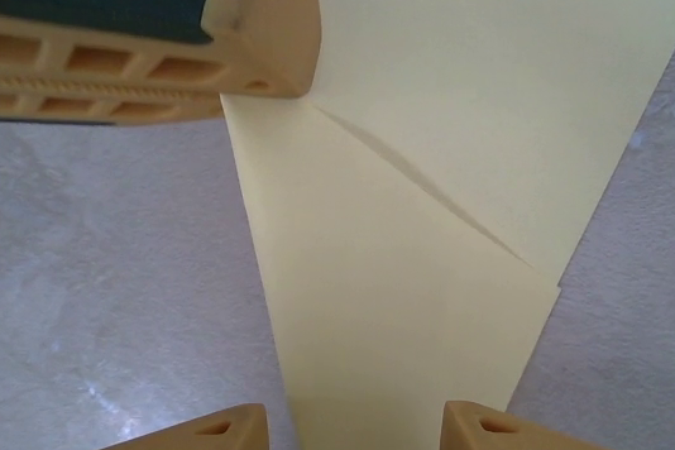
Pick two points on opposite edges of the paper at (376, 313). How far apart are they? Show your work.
True size ≈ 6.7 cm
Opposite edges: (274, 336), (541, 278)
Size in pixels = √((541 - 274)² + (336 - 278)²) = 273 px
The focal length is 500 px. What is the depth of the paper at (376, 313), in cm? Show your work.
Depth = focal length × true size / size in pixels = 500 × 6.7 / 273 = 12.3 cm
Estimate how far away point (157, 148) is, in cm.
14.2
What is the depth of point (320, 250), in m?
0.127
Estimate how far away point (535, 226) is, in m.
0.122
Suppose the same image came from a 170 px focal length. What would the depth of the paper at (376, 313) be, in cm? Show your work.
Depth = focal length × true size / size in pixels = 170 × 6.7 / 273 = 4.2 cm
